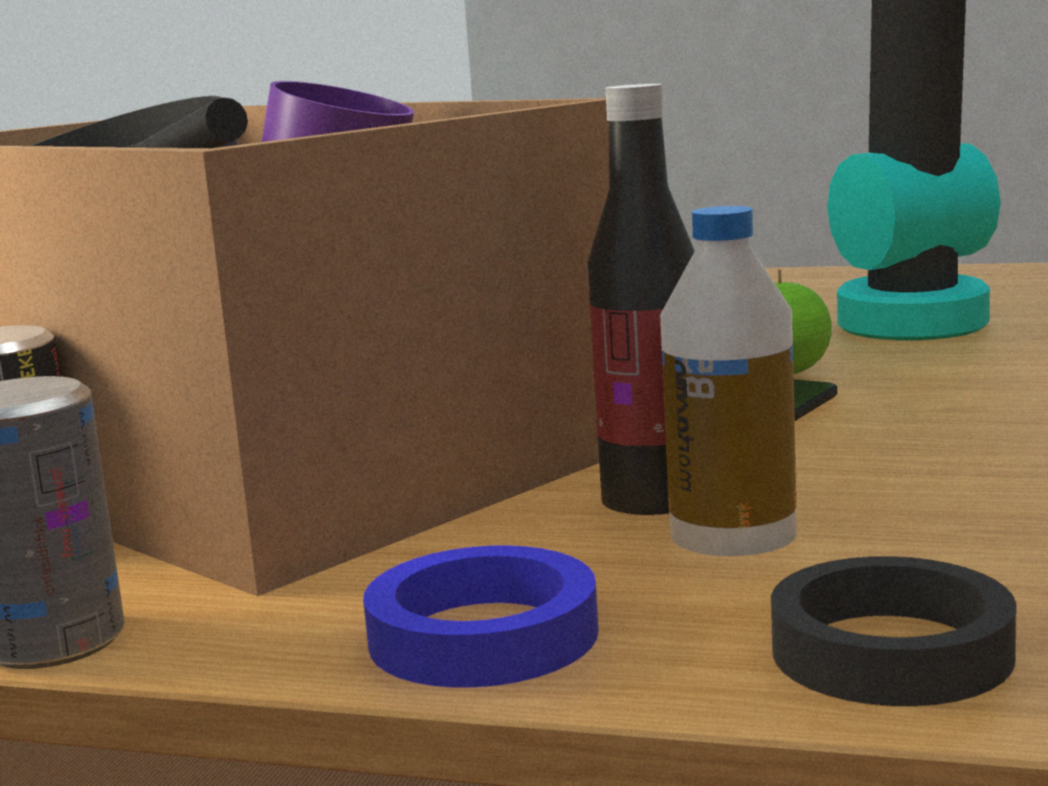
Prompt: How far into the scene is the point at column 848, row 275, counting from the camera?
[A] 30.0 in
[B] 57.2 in
Response: B

Prompt: please estimate depth for the point at column 786, row 633
[A] 4.9 in
[B] 10.6 in
[C] 23.2 in
Response: C

Prompt: is the camera less than 10 in away from the point at column 16, row 550
[A] Yes
[B] No
Response: B

Prompt: So how far away from us is the bottle seen at column 634, row 302 in this picture?
[A] 30.2 in
[B] 64.9 in
Response: A

Prompt: delta depth the point at column 977, row 214 vs the point at column 863, row 575?
[A] 10.1 in
[B] 41.3 in
[C] 5.0 in
[D] 20.4 in
Response: D

Prompt: Camera distance of the point at column 163, row 458?
[A] 13.8 in
[B] 43.4 in
[C] 20.2 in
[D] 29.6 in
Response: D

